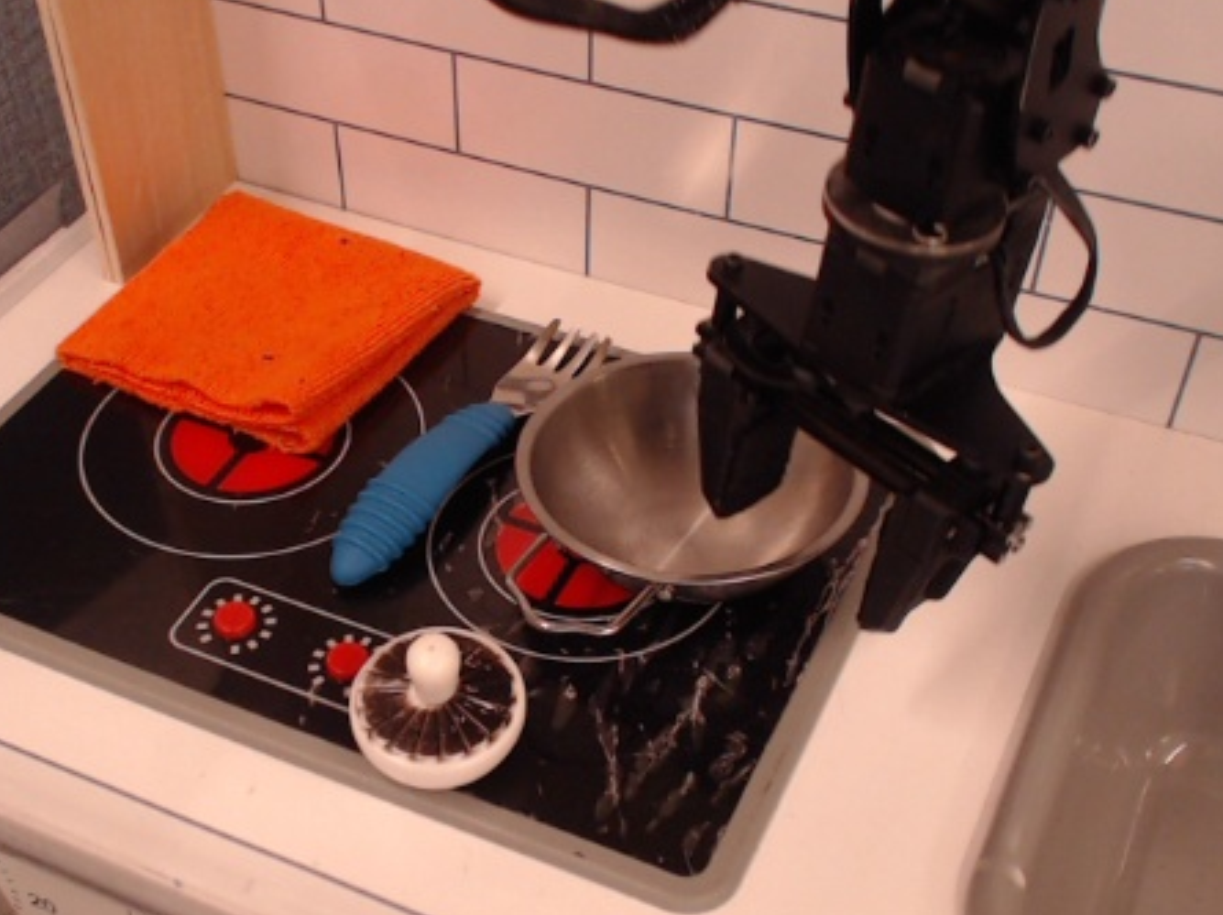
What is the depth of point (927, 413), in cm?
38.8
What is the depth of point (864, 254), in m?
0.374
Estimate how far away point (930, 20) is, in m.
0.356
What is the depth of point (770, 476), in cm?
46.2
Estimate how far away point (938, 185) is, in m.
0.352
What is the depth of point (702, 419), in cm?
43.9
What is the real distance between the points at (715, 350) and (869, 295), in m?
0.056
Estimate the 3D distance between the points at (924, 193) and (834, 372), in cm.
5.4
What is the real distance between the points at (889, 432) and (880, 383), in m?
0.026
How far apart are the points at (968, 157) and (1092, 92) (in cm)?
3.6
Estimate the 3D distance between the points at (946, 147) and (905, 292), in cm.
3.6
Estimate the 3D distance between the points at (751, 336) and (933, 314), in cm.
5.7
